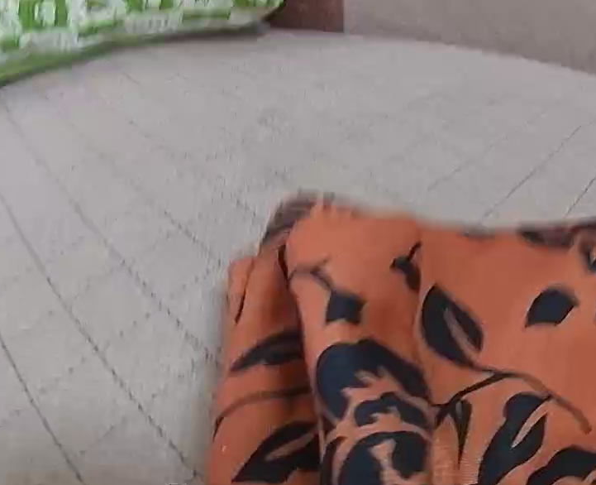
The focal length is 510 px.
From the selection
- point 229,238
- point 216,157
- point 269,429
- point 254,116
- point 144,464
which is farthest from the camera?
point 254,116

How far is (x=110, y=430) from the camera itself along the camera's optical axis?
0.161 m

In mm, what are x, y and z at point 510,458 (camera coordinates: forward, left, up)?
(109, -53, -51)

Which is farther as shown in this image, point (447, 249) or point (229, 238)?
point (229, 238)

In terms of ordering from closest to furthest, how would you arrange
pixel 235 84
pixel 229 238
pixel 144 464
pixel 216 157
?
pixel 144 464
pixel 229 238
pixel 216 157
pixel 235 84

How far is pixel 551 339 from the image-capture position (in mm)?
136

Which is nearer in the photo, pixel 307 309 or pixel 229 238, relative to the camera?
pixel 307 309

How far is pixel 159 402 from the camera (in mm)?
171

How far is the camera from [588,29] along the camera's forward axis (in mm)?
514

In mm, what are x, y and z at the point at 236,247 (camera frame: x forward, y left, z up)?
(236, 28, -2)

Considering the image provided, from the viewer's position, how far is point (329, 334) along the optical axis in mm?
120

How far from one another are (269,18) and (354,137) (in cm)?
30.7

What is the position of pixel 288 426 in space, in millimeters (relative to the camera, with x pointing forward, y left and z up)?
(116, 3, -44)

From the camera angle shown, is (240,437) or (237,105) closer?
(240,437)

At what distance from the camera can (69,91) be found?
15.89 inches

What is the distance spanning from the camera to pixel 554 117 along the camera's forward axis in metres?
0.381

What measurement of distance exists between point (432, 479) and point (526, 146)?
0.299 meters

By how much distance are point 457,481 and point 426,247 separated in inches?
3.12

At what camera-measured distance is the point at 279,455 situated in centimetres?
11.0

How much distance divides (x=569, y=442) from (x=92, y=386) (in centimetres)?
16.4

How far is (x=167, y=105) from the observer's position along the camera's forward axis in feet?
1.198

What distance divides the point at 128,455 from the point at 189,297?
0.248 feet

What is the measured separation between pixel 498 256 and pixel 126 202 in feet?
0.639
